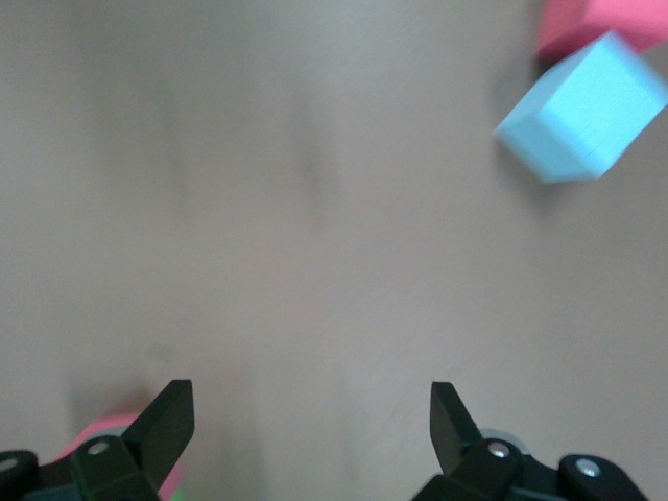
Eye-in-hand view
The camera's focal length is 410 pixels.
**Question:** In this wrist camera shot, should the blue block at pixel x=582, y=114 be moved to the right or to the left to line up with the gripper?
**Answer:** left

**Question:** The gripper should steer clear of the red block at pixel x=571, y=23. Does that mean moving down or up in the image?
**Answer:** down

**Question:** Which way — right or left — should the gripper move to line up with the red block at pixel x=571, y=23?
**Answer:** right

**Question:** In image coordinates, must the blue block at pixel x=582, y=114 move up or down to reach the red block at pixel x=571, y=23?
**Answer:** up

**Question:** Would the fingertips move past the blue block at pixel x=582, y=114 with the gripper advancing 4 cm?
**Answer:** No

